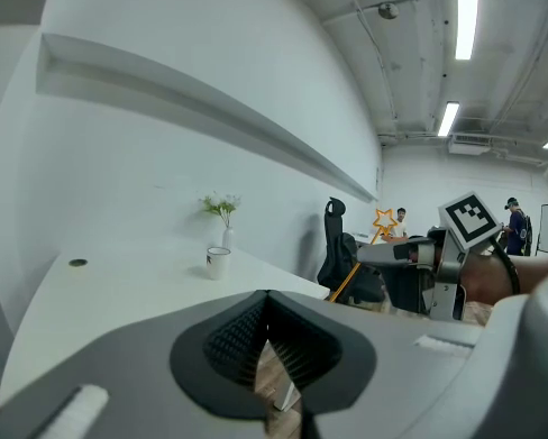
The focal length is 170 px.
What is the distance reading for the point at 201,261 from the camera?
0.646 m

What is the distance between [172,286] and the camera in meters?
0.425

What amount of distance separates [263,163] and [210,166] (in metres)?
0.371

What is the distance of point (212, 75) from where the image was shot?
0.518m

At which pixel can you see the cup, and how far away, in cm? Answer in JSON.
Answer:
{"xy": [218, 261], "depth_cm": 50.9}

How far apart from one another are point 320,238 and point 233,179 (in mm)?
1312

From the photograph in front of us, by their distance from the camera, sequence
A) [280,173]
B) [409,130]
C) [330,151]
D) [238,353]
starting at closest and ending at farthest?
1. [238,353]
2. [280,173]
3. [330,151]
4. [409,130]

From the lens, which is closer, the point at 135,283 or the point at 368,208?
the point at 135,283

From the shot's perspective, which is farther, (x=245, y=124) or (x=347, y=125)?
(x=347, y=125)

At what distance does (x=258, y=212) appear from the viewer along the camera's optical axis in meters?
1.074

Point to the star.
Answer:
[387, 222]

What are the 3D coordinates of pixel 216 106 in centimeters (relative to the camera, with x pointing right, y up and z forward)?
(-27.6, 54.6, 68.7)

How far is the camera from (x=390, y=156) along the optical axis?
4018 millimetres

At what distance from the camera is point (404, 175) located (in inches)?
148.83

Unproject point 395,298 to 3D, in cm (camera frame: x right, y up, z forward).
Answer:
(18.0, -11.8, 21.3)

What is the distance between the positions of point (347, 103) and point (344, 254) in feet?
5.723

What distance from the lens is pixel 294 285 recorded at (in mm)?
573

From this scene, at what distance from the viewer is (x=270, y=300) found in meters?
0.102

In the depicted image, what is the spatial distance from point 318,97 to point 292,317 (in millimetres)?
1536
